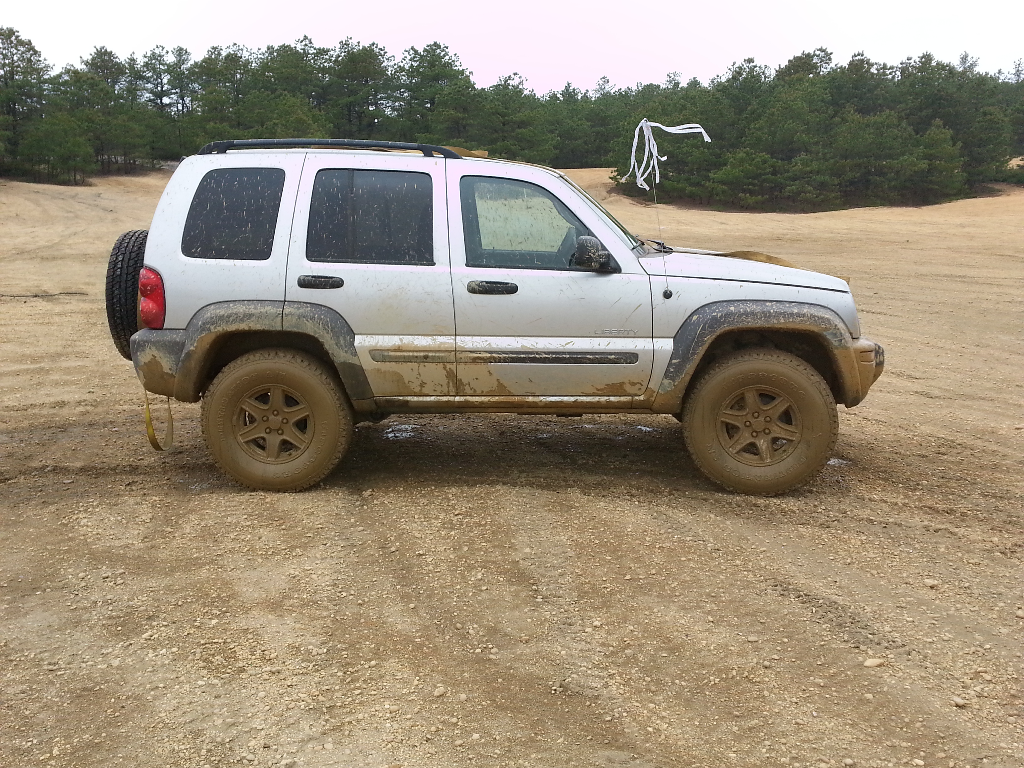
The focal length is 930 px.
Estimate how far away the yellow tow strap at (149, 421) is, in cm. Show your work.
Edges: (145, 388), (151, 445)
Physical size ≈ 37.1 cm
Apparent size = sqrt((151 - 145)^2 + (445 - 388)^2) = 57 px
Depth = focal length * physical size / apparent size = 930 * 37.1 / 57 = 605.3 cm
